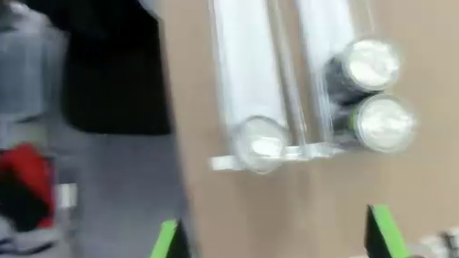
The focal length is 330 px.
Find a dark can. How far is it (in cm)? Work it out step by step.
Position in the image: (366, 68)
Edges: (350, 45), (371, 93)
Size in the image = sqrt((371 - 350)^2 + (93 - 45)^2) = 52 px
True size ≈ 4.9 cm
Distance from the camera = focal length * true size / size in the image = 330 * 4.9 / 52 = 31.1 cm
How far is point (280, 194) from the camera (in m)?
0.436
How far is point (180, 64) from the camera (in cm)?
44.4
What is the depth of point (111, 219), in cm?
133.1
